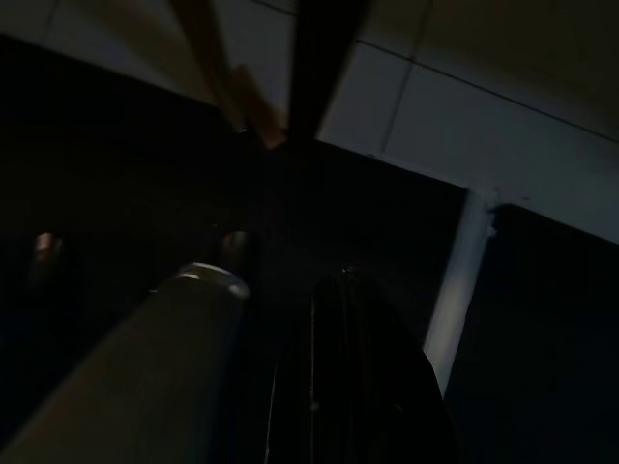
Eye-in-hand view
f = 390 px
**Question:** Is the spot at 440,280 more distant from the camera than 40 in? Answer yes or no.
**Answer:** No

**Question:** What is the distance between the camera and the spot at 277,259, in inches? Number only.
**Answer:** 25.0

**Question:** what depth is the spot at 472,289 at
In inches, please. Number only.
**Answer:** 26.0

**Question:** For this image, determine the depth of the spot at 375,60. In inches, please. Number only.
**Answer:** 26.1

